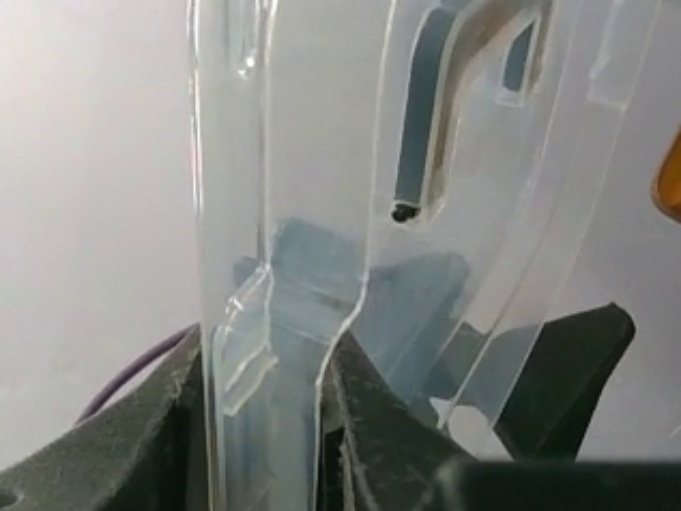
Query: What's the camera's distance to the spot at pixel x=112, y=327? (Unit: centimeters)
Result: Estimated at 81.7 centimeters.
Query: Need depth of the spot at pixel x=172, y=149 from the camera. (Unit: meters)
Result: Maybe 0.833 meters.
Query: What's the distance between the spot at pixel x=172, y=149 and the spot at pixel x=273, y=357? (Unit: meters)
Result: ~0.731 meters
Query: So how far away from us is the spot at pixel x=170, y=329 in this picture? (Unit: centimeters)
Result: The spot at pixel x=170, y=329 sits about 81.6 centimeters away.
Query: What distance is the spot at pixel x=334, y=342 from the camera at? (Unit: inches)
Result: It's roughly 5.1 inches from the lens.
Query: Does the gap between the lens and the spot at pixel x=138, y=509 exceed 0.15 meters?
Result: No
